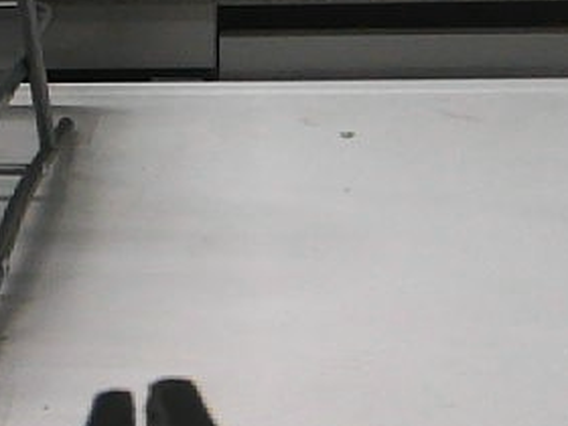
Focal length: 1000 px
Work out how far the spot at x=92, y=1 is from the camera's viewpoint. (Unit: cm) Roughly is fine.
67 centimetres

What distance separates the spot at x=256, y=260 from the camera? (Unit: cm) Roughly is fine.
50 centimetres

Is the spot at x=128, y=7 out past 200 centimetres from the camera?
No

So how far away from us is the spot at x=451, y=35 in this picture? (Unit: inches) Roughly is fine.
28 inches

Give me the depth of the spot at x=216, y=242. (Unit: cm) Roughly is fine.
51 centimetres

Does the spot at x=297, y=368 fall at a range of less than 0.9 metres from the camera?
Yes

